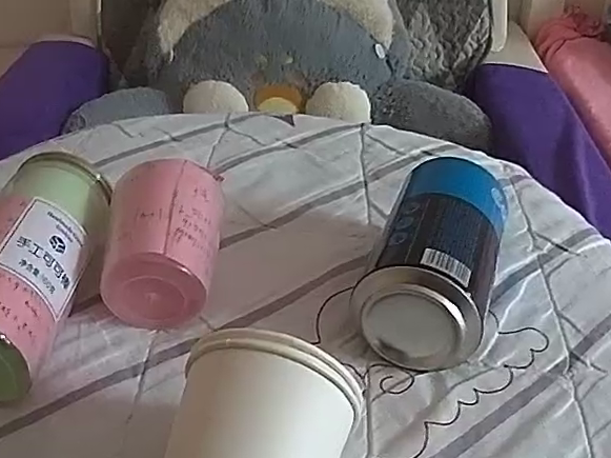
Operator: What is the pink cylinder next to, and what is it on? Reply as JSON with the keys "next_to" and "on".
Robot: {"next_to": "pink and green can", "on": "white patterned cloth"}
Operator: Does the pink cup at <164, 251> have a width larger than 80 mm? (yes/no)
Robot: No
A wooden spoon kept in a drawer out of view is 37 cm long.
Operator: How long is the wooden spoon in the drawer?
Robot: The wooden spoon is 37 cm long.
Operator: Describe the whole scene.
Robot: Several cylindrical containers sit on a rounded surface covered with a white cloth patterned with grey lines. A large grey plush toy is behind it, with purple fabric on both sides. Some pink fabric is visible at the right edge.
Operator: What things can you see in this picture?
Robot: There is a pink and green can, a pink cylinder, a blue and black can, a white tub, a patterned cloth, a grey plush toy, and purple and pink fabric.
